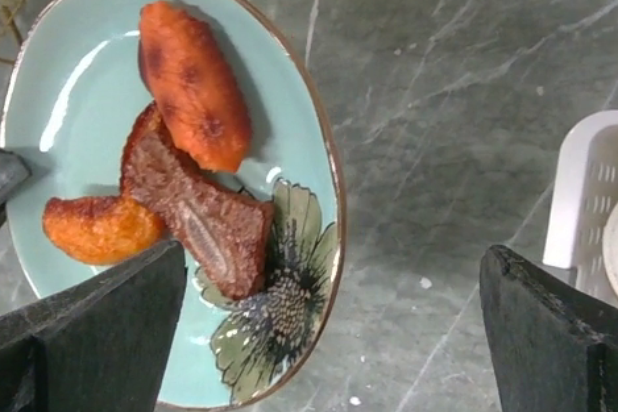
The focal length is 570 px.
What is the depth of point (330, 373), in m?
0.38
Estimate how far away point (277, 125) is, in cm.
22.5
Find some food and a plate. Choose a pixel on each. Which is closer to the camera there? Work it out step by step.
Food: at (182, 66), depth ≈ 21.9 cm
Plate: at (78, 99), depth ≈ 27.7 cm
Comparison: 21.9 < 27.7
Closer to the camera: food
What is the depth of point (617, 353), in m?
0.07
